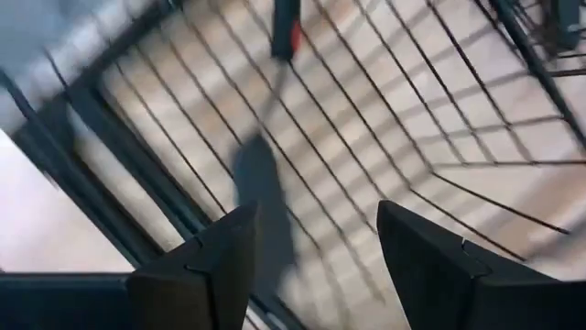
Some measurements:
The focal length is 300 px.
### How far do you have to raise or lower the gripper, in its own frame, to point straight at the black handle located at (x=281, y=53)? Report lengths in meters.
up 0.061 m

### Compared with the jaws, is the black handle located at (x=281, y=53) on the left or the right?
left

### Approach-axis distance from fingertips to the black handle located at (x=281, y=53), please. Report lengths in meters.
about 0.189 m

